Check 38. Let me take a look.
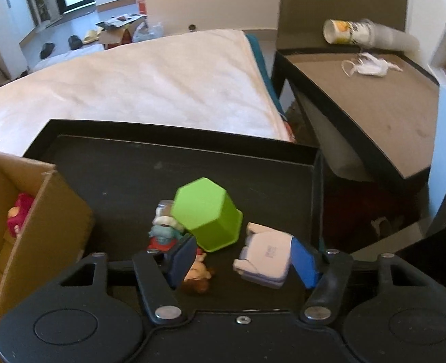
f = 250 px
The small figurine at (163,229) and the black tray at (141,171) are 3.8 in apart.
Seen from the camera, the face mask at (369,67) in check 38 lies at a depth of 17.3 in.
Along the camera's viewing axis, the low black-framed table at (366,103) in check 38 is 15.2 in out.
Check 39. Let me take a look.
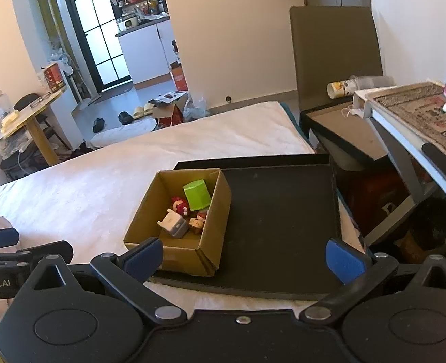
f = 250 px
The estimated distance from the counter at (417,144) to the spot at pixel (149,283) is 20.1 in.
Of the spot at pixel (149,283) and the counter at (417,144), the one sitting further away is the spot at pixel (149,283).
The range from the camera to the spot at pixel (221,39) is 59.2 in.
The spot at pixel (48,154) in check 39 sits 46.7 in from the camera.
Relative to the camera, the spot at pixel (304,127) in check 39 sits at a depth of 30.7 in.
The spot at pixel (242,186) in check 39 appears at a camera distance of 23.4 in.
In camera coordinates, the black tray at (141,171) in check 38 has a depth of 11.6 in.
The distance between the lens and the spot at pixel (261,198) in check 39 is 21.7 in.
